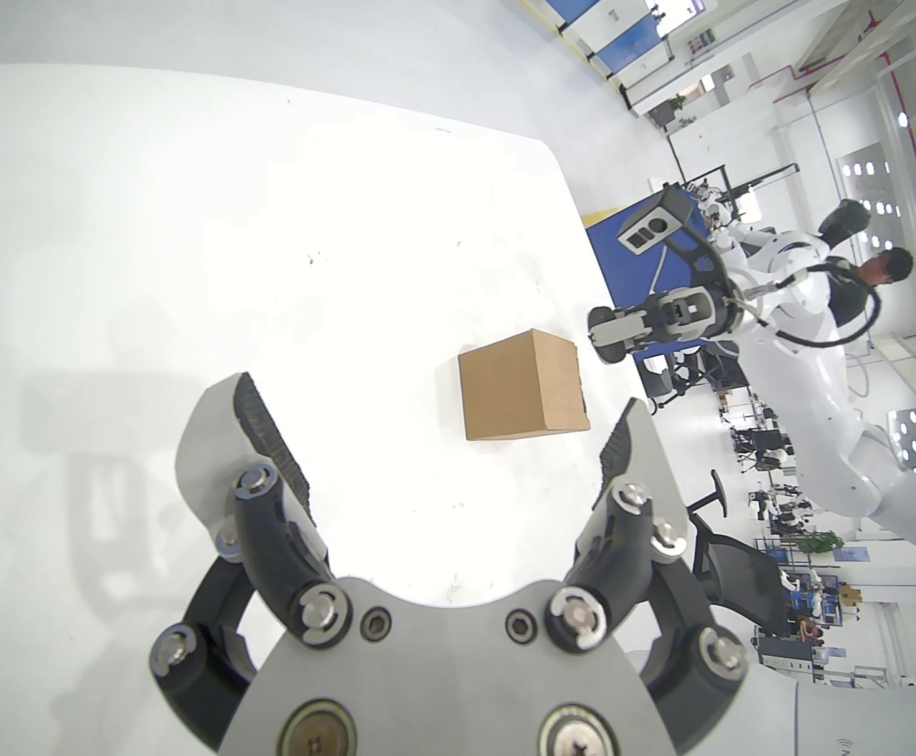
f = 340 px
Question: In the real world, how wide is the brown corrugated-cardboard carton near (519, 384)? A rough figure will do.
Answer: roughly 4 in

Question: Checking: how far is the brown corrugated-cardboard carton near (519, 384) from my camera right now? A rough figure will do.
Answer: roughly 11 in

